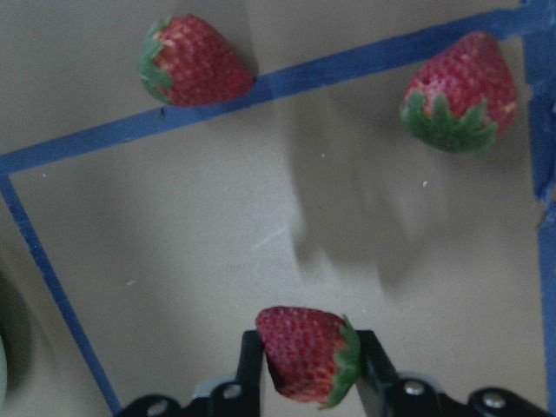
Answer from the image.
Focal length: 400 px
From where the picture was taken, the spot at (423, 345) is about 17.8 centimeters away.
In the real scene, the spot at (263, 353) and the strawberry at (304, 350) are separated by 2.3 centimeters, point to point.
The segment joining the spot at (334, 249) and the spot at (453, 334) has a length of 6.3 centimeters.
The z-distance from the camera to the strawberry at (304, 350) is 12.9 centimeters.
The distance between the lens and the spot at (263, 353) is 14.6 centimeters.
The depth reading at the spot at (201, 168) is 17.2 centimeters.
